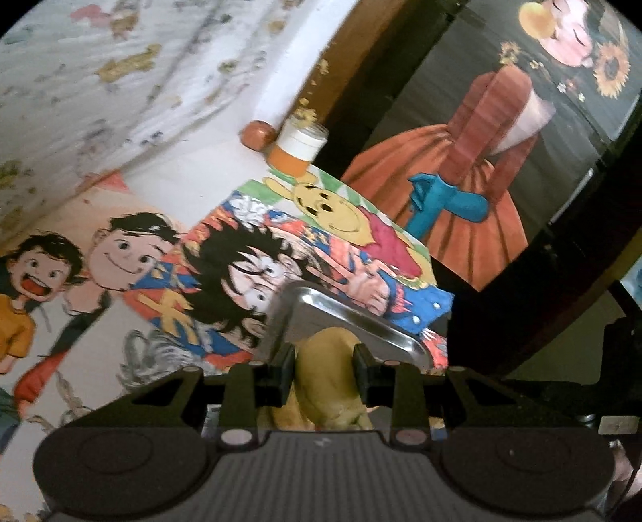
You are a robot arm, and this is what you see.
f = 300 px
How far away does the point at [500, 238] sit from the point where this was shot in centimetres? Roughly is fine. Return JSON.
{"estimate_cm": 81}

I need to know: is the point at [161, 98] nearer the camera than the point at [108, 345] is? Return JSON.
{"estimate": false}

What depth does the camera see the point at [372, 241] at in centimetres? Roughly is fine. Return JSON.
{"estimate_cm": 53}

Estimate the distance between the camera and the point at [462, 269]. Report lengths in centimetres. Roughly is fine. Return JSON.
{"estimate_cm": 91}

What's the distance from my viewpoint to the point at [255, 192] in centimetres? Roughly is fine. Return JSON.
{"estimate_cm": 44}

